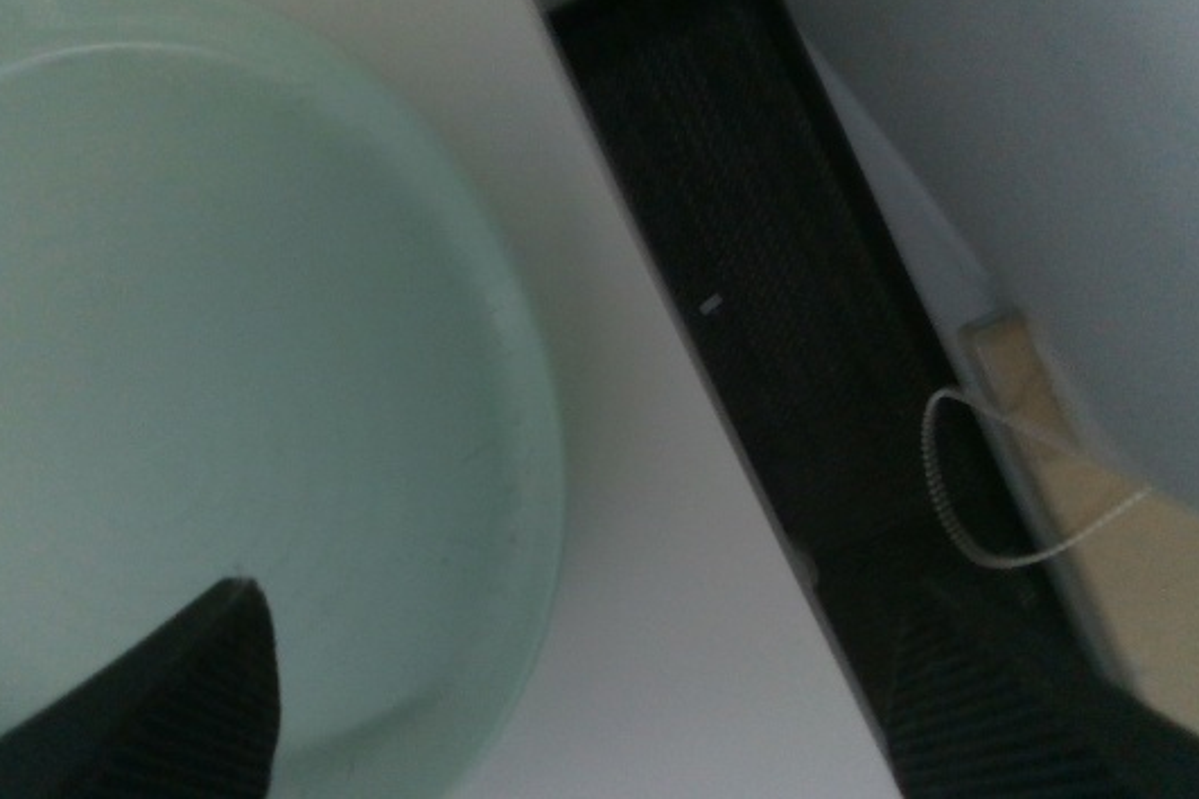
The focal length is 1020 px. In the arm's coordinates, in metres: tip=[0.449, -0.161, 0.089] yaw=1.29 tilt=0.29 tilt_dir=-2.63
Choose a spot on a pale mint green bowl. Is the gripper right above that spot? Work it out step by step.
Pale mint green bowl: pixel (177, 378)
Going straight down, the gripper lands at: (654, 477)
Gap right in the image ≈ -0.104 m
Gap up in the image ≈ 0.017 m
Image right, in the arm's axes = (cos(yaw), sin(yaw)) = (cos(1.29), sin(1.29)) = (0.277, 0.961)
Image up, in the arm's axes = (-sin(yaw), cos(yaw)) = (-0.961, 0.277)
Move = gap right × image right + gap up × image up = -0.104 × (0.277, 0.961) + 0.017 × (-0.961, 0.277) = (-0.045, -0.095) m
Target = tip + move = (0.449, -0.161) + (-0.045, -0.095) = (0.404, -0.256) m
Distance to move = √((-0.045)² + (-0.095)²) = 0.105 m
Lined up (within 0.02 m)? 0.105 ≥ 0.02, so no
